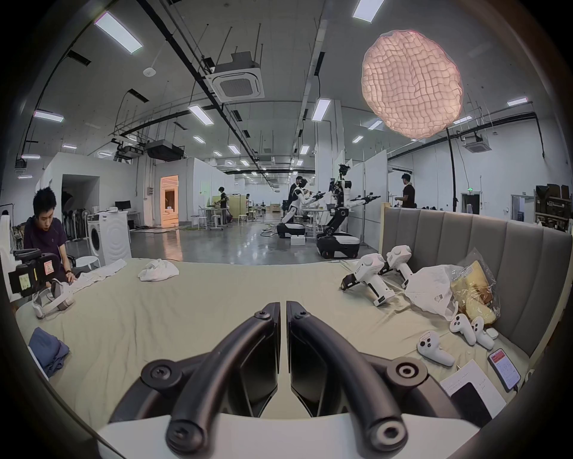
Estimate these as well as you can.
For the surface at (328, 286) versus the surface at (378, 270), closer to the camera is the surface at (378, 270).
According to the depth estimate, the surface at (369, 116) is 5.6 m from the camera.
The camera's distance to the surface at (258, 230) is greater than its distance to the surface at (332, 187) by 2.6 m.
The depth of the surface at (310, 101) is 5.1 m.
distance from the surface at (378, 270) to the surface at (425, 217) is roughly 0.4 m
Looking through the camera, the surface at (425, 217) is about 0.6 m away.
